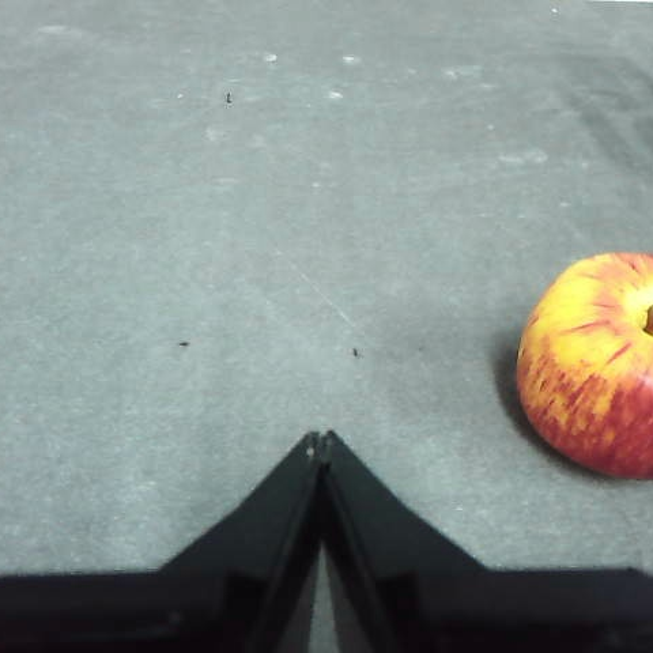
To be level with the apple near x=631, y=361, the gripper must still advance 2in.
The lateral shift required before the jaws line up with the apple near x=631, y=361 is 4in to the right.
